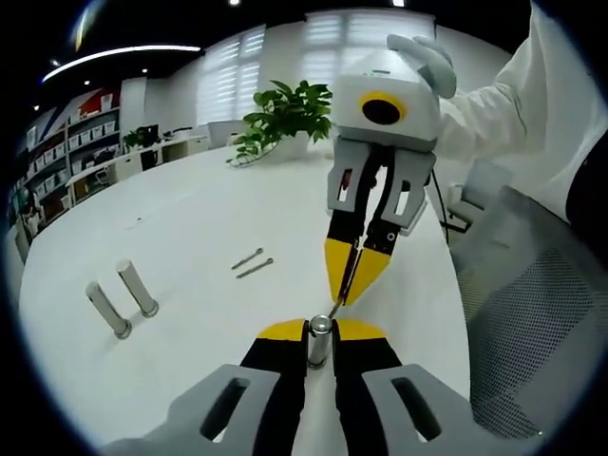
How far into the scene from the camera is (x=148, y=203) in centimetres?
37.1

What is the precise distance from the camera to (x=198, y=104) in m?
2.841

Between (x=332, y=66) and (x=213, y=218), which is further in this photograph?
(x=332, y=66)

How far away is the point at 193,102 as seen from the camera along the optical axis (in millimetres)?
2858

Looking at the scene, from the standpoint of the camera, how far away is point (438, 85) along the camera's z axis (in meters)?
0.080

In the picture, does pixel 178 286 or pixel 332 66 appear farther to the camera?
pixel 332 66

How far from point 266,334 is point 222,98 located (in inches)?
149.42

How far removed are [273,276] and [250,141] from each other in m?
0.646

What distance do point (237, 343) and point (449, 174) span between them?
2457 millimetres

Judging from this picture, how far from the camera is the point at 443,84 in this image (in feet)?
0.256

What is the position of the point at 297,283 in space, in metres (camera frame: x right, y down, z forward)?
(-0.022, 0.059, 0.225)

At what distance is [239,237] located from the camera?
293mm

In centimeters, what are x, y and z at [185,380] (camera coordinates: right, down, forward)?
(-10.8, 12.3, 10.5)

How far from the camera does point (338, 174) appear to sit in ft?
0.492

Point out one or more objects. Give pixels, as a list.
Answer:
- grey mesh chair [532,313]

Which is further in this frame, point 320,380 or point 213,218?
point 213,218

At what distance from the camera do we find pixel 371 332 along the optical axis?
8.7 centimetres

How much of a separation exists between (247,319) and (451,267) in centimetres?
30.0
